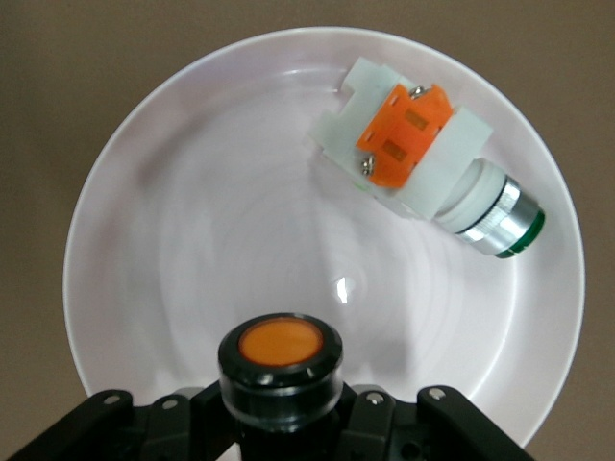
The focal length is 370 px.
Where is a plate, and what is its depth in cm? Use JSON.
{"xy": [192, 212], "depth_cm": 14.3}
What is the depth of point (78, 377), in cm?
14.8
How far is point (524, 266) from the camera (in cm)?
14.4
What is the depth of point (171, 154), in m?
0.138
